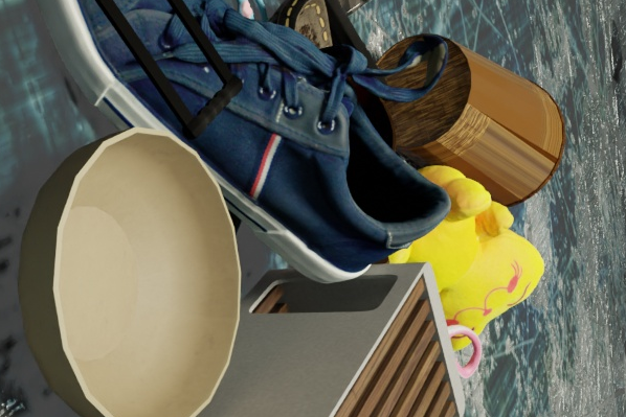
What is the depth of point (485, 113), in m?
0.79
